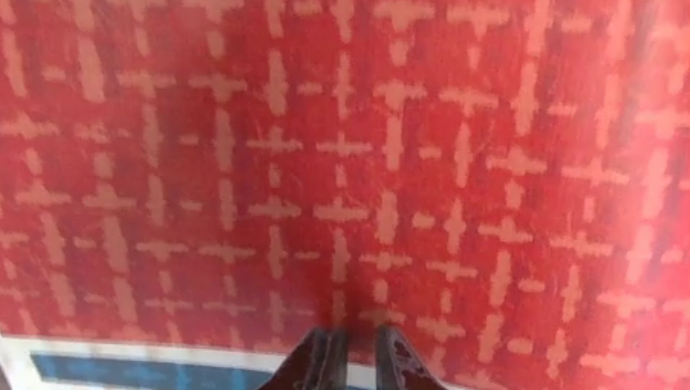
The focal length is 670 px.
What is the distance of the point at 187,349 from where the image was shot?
0.16 meters

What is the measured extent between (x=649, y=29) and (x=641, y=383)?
0.250 ft

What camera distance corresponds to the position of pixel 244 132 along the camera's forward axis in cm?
14.4

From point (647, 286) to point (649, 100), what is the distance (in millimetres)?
39

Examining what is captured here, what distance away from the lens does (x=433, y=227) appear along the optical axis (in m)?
0.14

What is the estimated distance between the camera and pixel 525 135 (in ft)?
0.44

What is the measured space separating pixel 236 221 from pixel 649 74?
0.09 metres

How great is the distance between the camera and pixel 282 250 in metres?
0.15

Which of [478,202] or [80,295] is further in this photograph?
[80,295]

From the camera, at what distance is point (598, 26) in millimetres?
125

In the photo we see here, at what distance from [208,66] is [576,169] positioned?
77 millimetres

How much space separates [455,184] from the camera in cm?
14.0

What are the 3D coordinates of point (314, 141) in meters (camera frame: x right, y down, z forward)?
(-0.006, -0.010, 0.142)

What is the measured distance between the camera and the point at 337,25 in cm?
13.3

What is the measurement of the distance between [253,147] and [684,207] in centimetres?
9.0

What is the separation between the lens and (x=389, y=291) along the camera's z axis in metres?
0.15

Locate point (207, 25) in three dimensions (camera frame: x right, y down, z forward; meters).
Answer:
(-0.027, -0.033, 0.138)

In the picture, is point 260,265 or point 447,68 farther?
point 260,265

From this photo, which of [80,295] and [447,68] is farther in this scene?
[80,295]

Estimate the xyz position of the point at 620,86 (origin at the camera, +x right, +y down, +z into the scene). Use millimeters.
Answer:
(52, -20, 128)

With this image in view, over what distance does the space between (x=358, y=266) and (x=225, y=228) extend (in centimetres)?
3.1
